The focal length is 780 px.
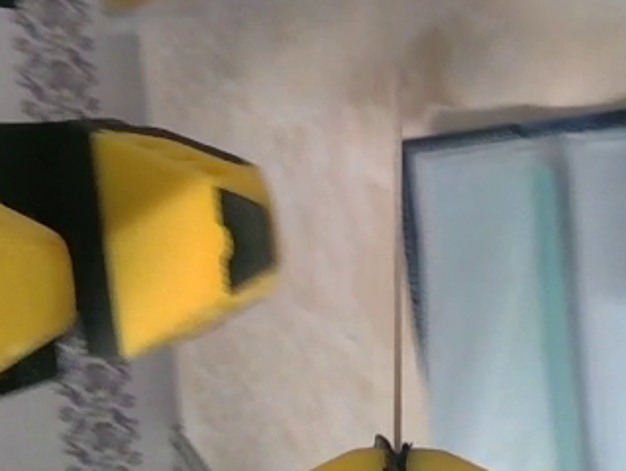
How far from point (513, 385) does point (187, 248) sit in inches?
3.68

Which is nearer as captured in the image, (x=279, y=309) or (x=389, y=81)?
(x=389, y=81)

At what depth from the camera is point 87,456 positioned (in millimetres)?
791

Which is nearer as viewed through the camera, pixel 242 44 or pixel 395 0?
pixel 395 0

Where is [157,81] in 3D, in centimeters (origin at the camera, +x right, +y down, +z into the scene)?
(-12.9, -13.0, 66.1)

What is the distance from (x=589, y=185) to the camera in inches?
6.53

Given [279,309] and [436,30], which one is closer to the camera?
[436,30]

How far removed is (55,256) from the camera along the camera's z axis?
0.13 metres

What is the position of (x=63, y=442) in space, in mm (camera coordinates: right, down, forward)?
(-239, 200, 783)

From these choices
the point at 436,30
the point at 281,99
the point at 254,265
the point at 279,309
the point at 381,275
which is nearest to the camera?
the point at 254,265

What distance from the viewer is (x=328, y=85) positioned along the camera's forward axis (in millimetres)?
321

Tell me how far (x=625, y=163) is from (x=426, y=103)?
9.9cm

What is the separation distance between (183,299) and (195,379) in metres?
0.51

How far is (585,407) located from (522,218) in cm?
4.8

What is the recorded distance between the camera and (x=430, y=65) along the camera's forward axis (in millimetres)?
241

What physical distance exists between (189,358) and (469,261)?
503mm

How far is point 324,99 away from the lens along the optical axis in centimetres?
32.5

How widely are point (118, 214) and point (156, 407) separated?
0.65 metres

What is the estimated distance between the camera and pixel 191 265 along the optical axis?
18.1 cm

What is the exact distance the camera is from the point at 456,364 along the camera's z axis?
0.760ft

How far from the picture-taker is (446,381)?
240 mm

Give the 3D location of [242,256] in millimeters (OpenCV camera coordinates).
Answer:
(-15, 4, 171)

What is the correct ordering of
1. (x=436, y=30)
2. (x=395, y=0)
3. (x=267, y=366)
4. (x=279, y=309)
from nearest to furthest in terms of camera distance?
(x=436, y=30) → (x=395, y=0) → (x=279, y=309) → (x=267, y=366)
